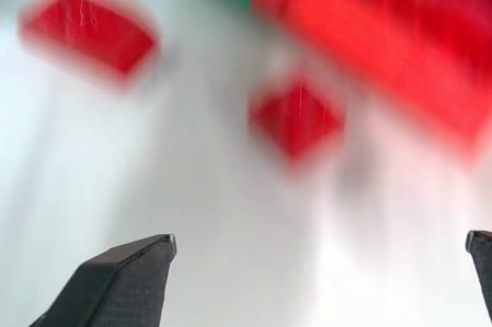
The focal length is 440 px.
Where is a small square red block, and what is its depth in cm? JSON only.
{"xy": [295, 118], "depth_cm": 19.5}
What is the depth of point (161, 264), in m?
0.095
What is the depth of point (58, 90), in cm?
21.3
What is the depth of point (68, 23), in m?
0.205
